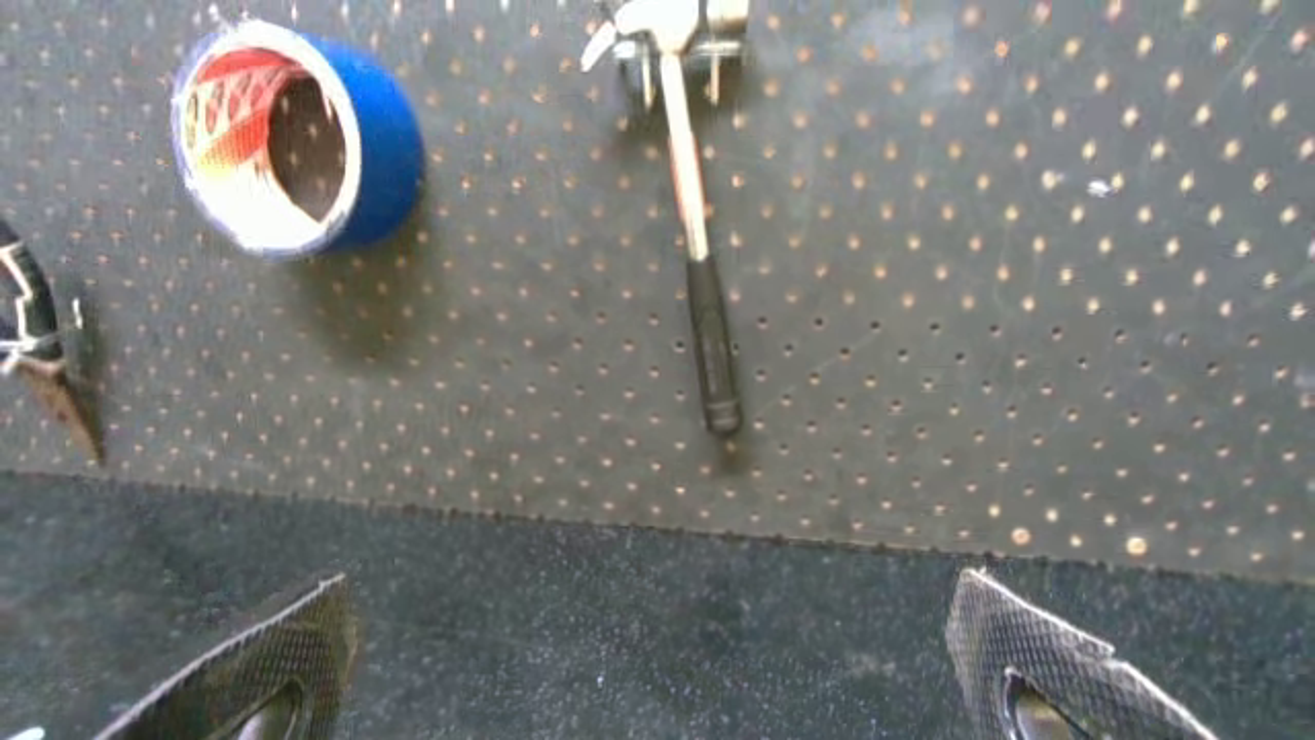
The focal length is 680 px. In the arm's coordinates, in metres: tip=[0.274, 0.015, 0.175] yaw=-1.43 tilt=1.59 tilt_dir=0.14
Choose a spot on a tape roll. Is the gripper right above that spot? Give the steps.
Tape roll: pixel (298, 146)
Spot straight below the gripper: below the image
Offset right in the image: about -0.177 m
Offset up in the image: about 0.260 m
Image right, in the arm's axes = (cos(yaw), sin(yaw)) = (cos(-1.43), sin(-1.43)) = (0.140, -0.990)
Image up, in the arm's axes = (-sin(yaw), cos(yaw)) = (0.990, 0.140)
Move = offset right * image right + offset up * image up = -0.177 * (0.140, -0.990) + 0.260 * (0.990, 0.140) = (0.233, 0.212) m
Goal = tip + move = (0.274, 0.015) + (0.233, 0.212) = (0.507, 0.227) m
Length of the move = sqrt(0.233^2 + 0.212^2) = 0.315 m
Lined up (within 0.02 m)? 0.315 >= 0.02, so no
